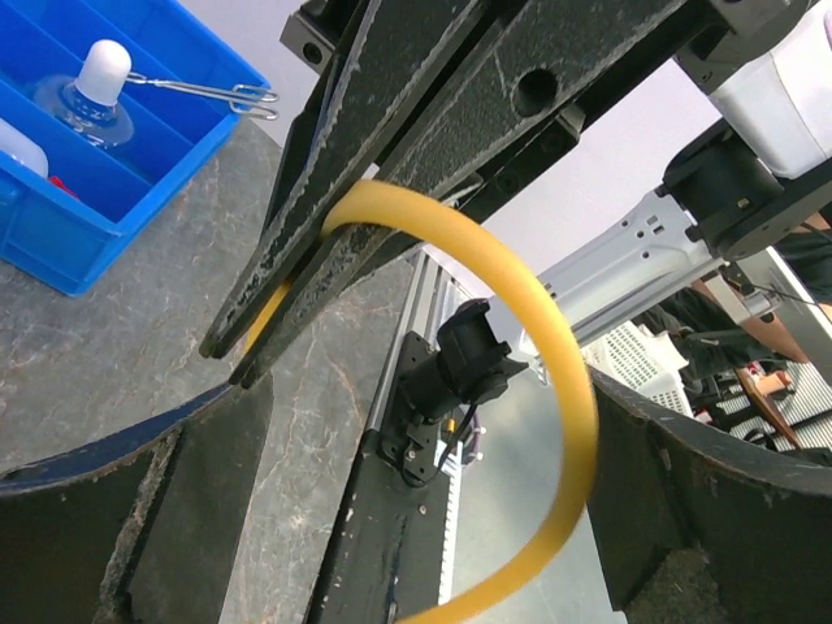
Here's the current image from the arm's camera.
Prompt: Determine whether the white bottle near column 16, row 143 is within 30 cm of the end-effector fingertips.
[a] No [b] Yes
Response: a

